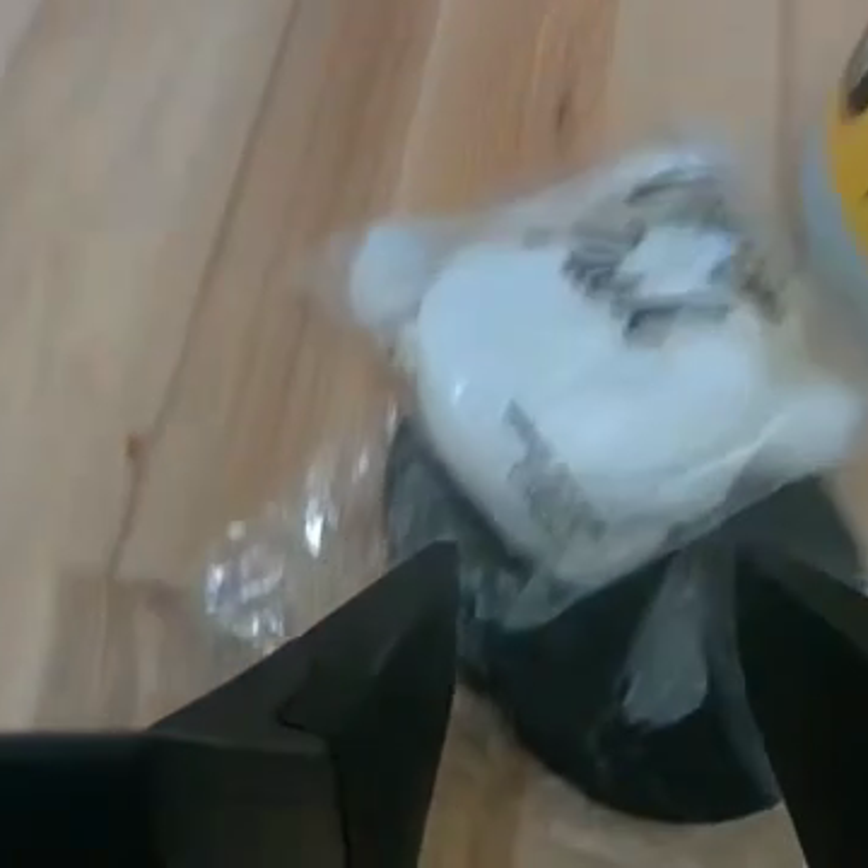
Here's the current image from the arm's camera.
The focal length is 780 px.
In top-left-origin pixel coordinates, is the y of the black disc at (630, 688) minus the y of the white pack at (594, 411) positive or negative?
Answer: Positive
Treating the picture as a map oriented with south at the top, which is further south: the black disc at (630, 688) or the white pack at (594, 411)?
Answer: The white pack
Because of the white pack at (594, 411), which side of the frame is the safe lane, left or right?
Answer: Left
